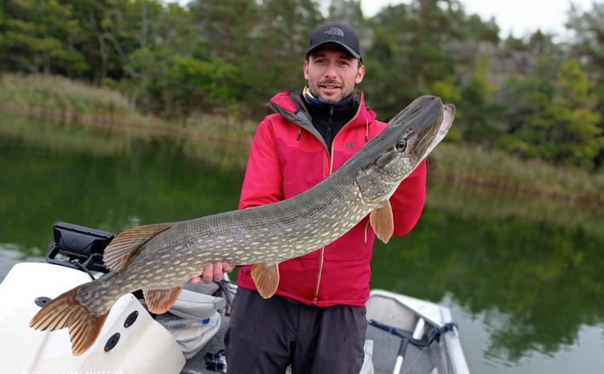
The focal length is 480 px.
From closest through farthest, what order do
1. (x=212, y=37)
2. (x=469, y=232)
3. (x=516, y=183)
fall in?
1. (x=469, y=232)
2. (x=516, y=183)
3. (x=212, y=37)

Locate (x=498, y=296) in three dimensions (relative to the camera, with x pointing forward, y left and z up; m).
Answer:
(7.11, -2.90, -1.61)

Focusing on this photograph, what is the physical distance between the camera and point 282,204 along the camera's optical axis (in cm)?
201

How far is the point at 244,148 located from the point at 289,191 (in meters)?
19.0

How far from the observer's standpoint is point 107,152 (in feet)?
46.1

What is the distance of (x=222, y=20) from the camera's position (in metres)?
31.3

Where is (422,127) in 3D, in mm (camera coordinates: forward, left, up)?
(2012, -504, 249)

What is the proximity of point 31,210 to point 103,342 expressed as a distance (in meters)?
6.19

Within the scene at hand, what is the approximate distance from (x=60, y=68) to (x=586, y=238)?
3033 cm

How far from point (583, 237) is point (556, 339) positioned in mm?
7125

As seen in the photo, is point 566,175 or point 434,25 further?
point 434,25

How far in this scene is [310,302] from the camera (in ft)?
6.59

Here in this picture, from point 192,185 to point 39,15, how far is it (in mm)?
23567

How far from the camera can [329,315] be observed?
6.65 feet

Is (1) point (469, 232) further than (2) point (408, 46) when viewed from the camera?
No

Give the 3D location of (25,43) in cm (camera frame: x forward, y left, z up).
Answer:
(2738, 1571, 817)

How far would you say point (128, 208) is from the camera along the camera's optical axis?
839 cm

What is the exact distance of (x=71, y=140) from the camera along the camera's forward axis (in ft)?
49.8

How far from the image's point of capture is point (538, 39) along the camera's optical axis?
137 ft

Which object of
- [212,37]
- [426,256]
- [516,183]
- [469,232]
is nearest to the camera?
[426,256]

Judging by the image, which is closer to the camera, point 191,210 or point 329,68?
point 329,68

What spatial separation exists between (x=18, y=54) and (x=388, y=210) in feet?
106

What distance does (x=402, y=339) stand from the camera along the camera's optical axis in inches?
136
